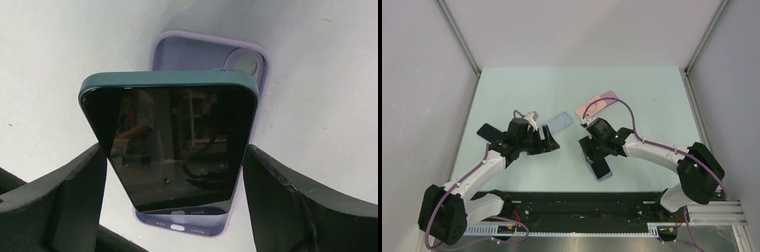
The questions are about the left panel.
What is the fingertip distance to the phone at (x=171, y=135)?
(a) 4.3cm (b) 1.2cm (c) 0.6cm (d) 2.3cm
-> (d) 2.3cm
